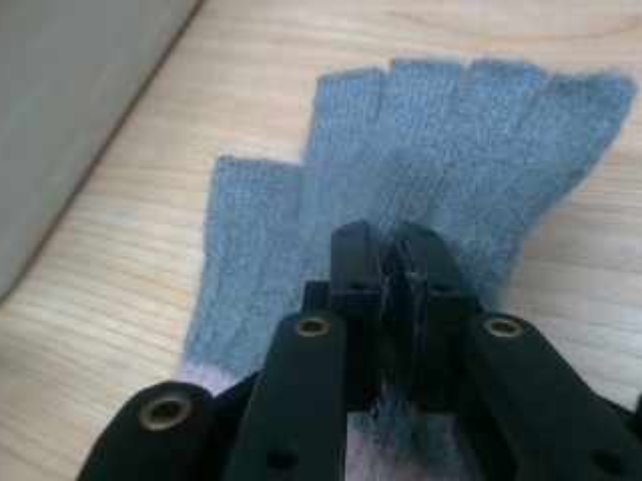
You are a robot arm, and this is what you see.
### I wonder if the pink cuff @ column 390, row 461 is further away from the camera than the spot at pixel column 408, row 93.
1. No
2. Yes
1.

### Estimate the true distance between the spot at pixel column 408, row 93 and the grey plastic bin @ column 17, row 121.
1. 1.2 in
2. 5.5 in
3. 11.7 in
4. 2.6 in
2.

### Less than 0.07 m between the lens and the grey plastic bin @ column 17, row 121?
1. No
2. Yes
1.

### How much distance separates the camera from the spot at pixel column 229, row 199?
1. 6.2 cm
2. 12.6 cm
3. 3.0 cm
2.

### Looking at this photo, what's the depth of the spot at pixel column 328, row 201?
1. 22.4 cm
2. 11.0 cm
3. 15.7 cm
2.

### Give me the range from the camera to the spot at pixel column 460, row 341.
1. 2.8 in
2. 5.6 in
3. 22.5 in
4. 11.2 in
1.

